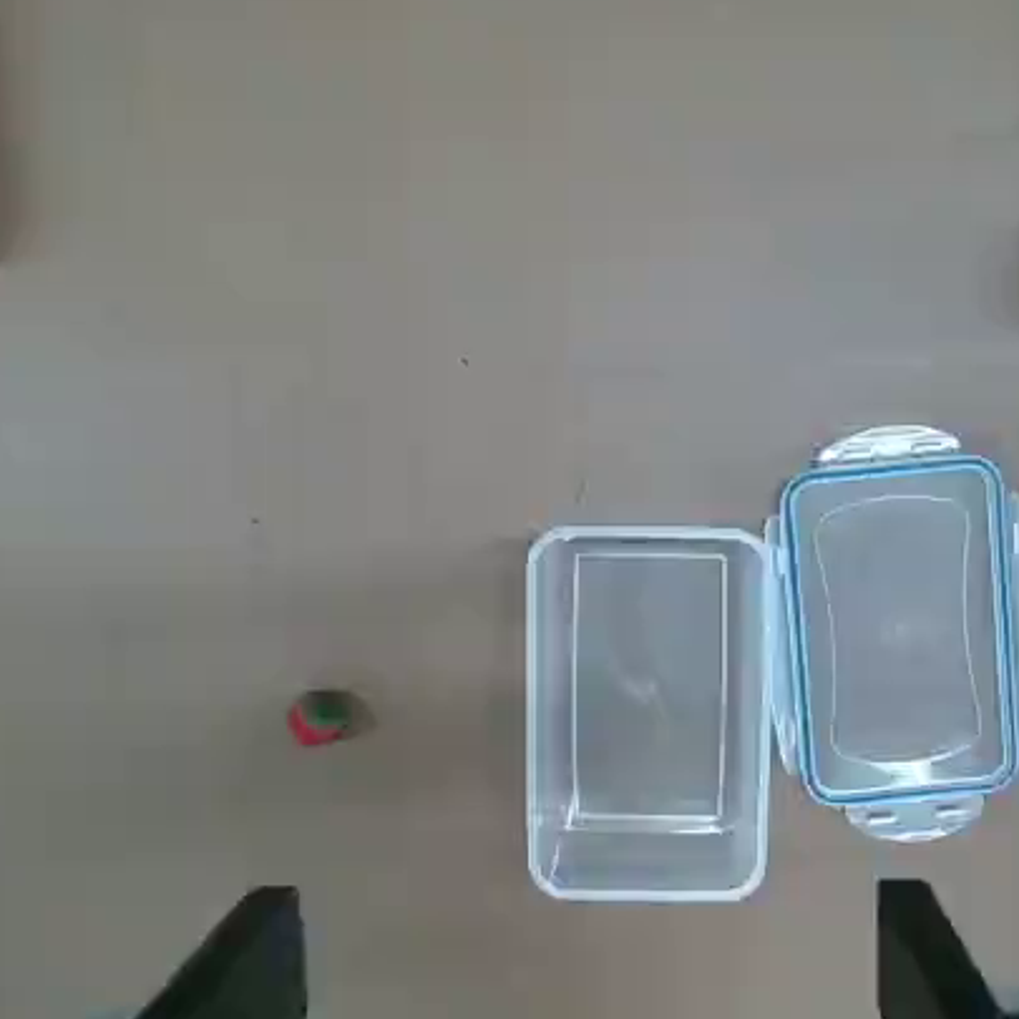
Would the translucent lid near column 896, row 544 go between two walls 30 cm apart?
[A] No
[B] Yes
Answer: B
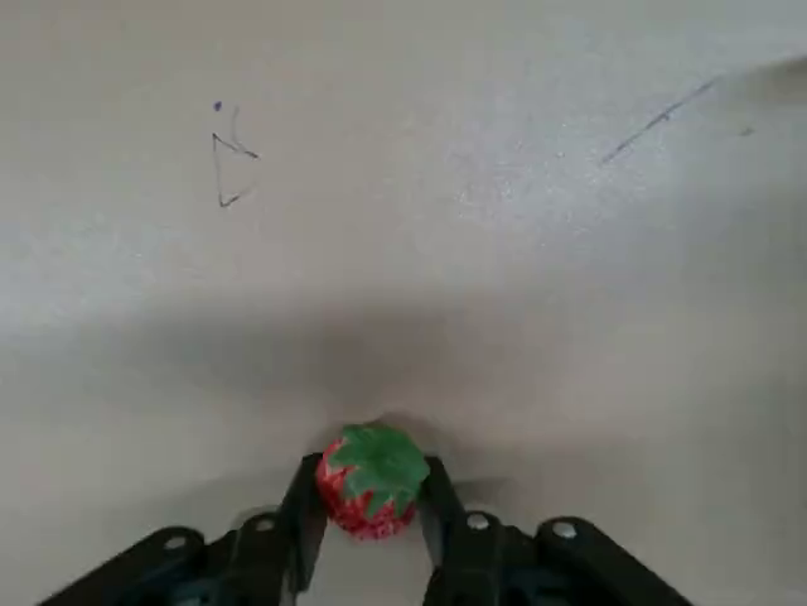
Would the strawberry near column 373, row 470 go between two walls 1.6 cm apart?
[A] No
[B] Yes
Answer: A
